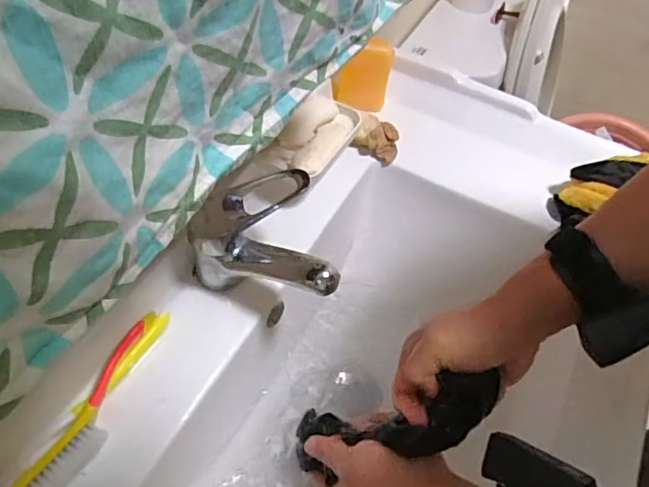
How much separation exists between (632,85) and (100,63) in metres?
1.590

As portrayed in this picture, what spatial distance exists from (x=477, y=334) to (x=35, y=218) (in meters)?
0.336

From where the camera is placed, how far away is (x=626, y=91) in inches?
55.56

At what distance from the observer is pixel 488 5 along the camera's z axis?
1.008 m

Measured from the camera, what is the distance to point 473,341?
413 mm

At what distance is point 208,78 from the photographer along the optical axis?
0.703ft

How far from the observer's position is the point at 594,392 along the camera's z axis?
1.704 ft

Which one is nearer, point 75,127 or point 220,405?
point 75,127

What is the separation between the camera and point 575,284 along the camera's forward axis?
1.344ft

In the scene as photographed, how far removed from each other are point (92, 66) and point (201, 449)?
1.575ft

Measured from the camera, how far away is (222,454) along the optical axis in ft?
1.848

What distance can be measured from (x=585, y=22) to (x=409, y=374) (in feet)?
4.032

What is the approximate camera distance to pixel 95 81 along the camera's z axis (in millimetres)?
166

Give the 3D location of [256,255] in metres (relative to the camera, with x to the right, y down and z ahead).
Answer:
(-0.063, 0.009, 0.499)

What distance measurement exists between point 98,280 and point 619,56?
1.537 metres

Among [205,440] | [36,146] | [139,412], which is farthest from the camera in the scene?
[205,440]

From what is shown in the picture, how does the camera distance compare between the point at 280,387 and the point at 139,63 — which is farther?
the point at 280,387

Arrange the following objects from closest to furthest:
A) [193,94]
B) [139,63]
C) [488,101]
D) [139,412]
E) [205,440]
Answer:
[139,63] → [193,94] → [139,412] → [205,440] → [488,101]

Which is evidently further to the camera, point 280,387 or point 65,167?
point 280,387

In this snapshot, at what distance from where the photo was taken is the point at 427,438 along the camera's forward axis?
1.463 ft

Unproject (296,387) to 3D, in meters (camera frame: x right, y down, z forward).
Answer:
(-0.030, 0.158, 0.613)

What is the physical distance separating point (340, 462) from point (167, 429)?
154 mm

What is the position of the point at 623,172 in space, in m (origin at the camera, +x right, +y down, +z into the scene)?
(0.334, -0.081, 0.577)
